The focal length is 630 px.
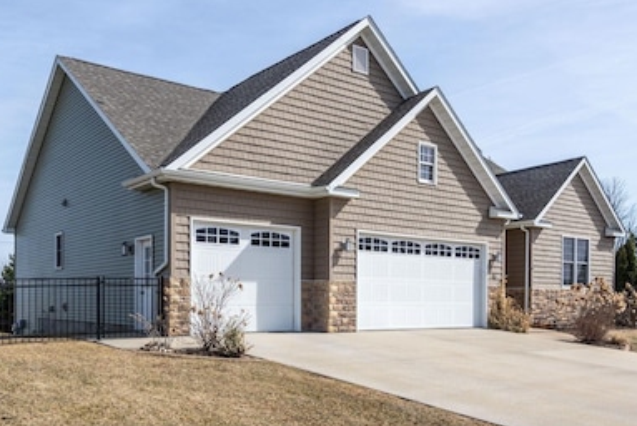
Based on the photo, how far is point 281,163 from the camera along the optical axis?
15.5 meters

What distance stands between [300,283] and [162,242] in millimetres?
3567

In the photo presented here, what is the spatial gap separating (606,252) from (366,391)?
1886 cm

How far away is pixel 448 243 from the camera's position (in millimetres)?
18028

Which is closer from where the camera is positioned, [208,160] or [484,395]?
[484,395]

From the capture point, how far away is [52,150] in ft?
67.8

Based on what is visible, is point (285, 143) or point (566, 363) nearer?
point (566, 363)

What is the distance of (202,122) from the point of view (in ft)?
57.5

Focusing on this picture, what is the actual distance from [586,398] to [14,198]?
20.6 m

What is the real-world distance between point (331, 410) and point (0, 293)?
67.7 feet

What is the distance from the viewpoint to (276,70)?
58.8 feet

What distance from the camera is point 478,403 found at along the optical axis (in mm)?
8266

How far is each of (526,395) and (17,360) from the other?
24.4ft

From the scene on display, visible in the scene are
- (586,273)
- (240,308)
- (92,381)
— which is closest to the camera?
(92,381)

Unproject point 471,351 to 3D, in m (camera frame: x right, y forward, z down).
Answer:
(3.18, 12.97, 2.88)

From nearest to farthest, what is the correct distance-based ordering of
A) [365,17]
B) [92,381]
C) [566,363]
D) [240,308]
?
[92,381], [566,363], [240,308], [365,17]

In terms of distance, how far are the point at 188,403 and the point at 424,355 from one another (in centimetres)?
601

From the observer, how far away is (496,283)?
19.1m

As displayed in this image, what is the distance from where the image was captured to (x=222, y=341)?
10917mm

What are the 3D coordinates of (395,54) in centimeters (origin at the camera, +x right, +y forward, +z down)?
(210, 1786, -434)

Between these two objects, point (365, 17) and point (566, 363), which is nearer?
point (566, 363)

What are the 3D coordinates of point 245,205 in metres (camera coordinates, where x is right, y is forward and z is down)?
(-1.70, 14.79, -0.16)

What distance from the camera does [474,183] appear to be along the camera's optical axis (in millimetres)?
18651
